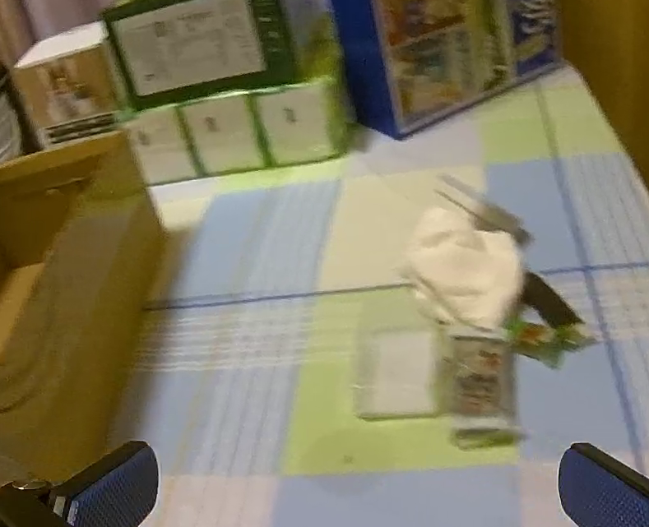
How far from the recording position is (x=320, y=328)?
480mm

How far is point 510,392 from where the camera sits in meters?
0.380

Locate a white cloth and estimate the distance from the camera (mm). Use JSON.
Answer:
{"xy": [468, 266], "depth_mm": 445}

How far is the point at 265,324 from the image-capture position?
0.498 meters

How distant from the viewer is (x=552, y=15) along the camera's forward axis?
0.710 meters

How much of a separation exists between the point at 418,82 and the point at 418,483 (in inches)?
17.94

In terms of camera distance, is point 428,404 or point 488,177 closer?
point 428,404

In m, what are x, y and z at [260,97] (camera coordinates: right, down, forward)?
(-0.069, -0.178, 0.642)

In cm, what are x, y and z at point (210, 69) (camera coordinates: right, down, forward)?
(-12.3, -20.9, 63.3)

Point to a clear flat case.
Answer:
(398,373)

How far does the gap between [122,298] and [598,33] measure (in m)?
0.712

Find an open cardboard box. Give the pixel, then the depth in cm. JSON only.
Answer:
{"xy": [90, 258], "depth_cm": 45.4}

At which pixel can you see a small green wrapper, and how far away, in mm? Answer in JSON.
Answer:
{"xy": [542, 340], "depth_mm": 401}

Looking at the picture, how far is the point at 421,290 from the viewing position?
45.9 cm

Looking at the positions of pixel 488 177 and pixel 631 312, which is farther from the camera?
pixel 488 177

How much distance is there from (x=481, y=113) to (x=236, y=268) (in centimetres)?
35.1

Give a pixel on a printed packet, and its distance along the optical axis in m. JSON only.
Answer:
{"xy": [480, 381], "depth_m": 0.374}

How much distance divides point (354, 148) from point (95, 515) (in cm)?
62.6

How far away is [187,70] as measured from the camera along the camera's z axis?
2.088 feet

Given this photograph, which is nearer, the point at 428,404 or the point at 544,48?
the point at 428,404

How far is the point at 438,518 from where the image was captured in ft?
1.081

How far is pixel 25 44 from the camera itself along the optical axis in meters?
1.629
